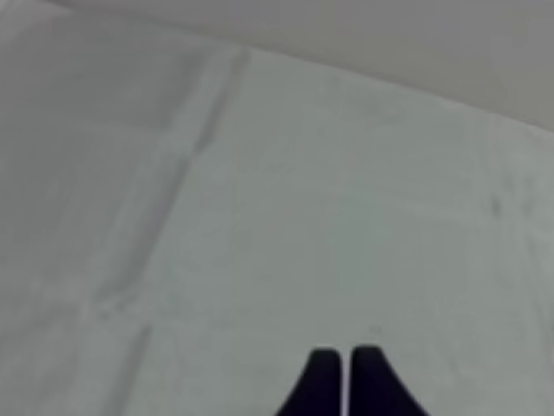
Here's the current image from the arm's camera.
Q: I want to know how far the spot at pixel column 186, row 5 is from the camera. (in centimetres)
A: It's 66.0 centimetres away.
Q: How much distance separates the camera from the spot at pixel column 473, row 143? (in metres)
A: The depth is 0.612 metres.
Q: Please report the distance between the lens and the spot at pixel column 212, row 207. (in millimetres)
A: Around 452 millimetres.
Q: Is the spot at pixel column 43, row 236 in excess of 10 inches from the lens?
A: yes
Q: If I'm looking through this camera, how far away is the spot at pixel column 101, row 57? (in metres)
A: 0.588 metres or so.
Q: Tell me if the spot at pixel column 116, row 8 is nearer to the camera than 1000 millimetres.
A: yes
